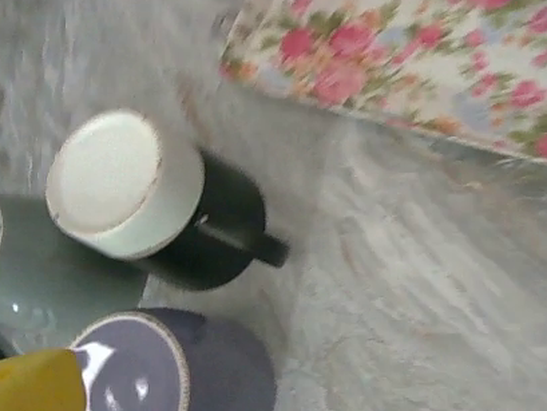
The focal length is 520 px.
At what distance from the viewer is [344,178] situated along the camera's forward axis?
0.327 meters

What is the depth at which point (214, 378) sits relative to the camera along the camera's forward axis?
9.93 inches

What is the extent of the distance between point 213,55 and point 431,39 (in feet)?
0.539

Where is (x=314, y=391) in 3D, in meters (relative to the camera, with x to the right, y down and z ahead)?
(0.024, 0.103, 0.295)

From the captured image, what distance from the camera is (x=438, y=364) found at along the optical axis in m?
0.274

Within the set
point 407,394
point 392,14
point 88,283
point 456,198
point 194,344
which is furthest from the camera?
point 392,14

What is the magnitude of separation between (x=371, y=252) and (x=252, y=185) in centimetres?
8.7

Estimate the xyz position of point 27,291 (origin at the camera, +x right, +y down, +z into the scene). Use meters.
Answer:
(-0.127, 0.044, 0.289)

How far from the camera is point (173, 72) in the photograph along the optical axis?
407mm

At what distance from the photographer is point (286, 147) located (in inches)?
13.75

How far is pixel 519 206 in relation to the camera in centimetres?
28.2

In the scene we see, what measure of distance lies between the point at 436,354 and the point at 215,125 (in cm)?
21.3

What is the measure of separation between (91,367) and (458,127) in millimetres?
235

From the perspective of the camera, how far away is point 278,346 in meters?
0.311

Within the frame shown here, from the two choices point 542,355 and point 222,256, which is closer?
point 542,355

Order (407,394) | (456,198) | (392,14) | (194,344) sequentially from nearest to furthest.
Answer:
(194,344) < (407,394) < (456,198) < (392,14)

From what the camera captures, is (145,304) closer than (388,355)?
No

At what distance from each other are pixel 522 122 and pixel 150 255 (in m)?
0.222

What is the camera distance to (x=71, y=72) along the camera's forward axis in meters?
0.448

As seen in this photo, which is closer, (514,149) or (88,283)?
(514,149)

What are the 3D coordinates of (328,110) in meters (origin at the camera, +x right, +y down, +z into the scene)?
(0.037, -0.064, 0.347)

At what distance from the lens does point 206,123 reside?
38.0 centimetres

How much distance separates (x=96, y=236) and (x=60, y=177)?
0.041 m
